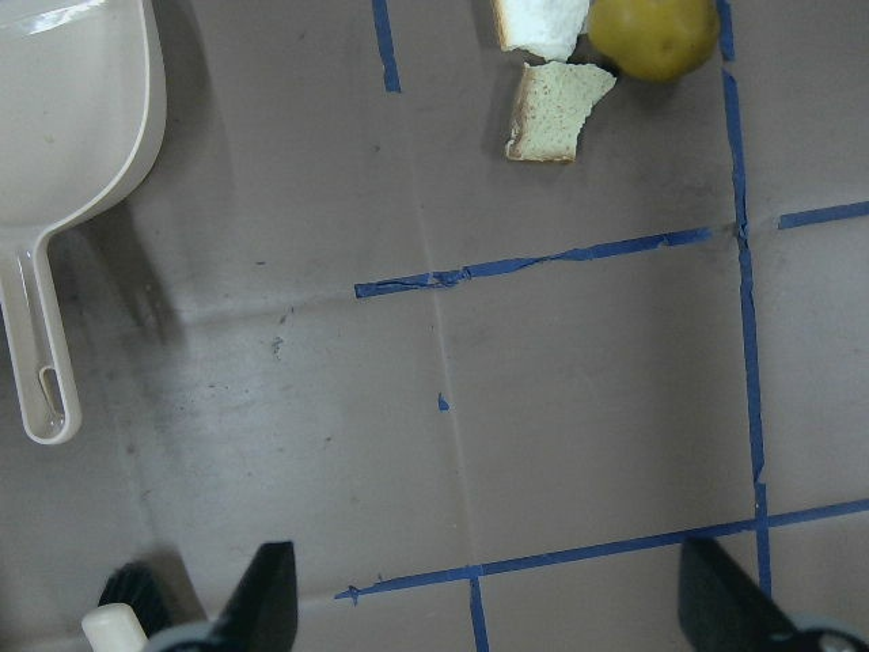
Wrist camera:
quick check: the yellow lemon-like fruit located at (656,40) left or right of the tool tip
Looks like right.
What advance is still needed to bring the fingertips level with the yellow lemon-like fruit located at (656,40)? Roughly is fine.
26 cm from the fingertips.
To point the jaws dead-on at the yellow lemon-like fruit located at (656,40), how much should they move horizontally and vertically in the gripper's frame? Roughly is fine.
It's 12 cm to the right and 21 cm up.
